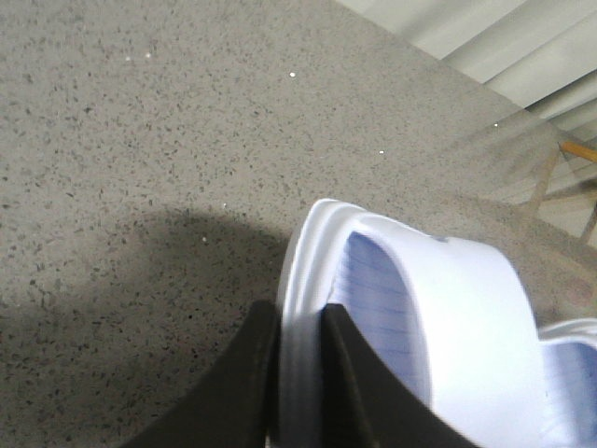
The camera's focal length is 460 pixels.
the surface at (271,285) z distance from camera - 10.2 in.
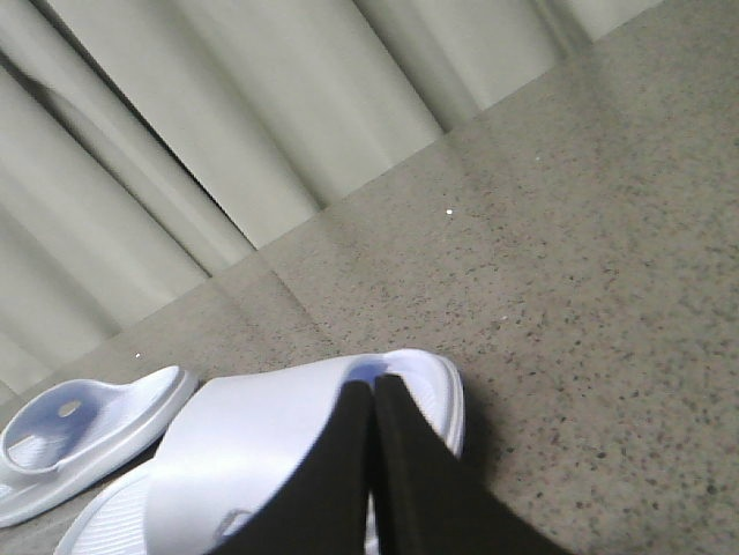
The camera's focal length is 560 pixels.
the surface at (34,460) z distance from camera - 16.7 in.
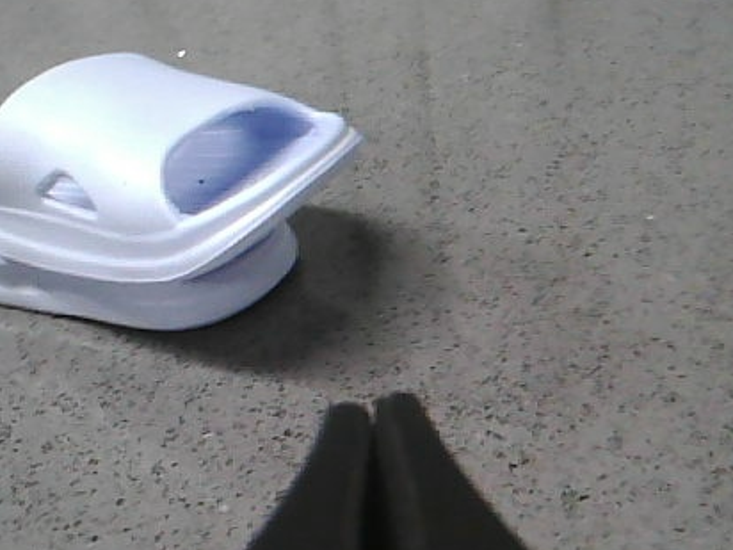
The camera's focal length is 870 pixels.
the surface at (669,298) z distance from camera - 12.7 in.
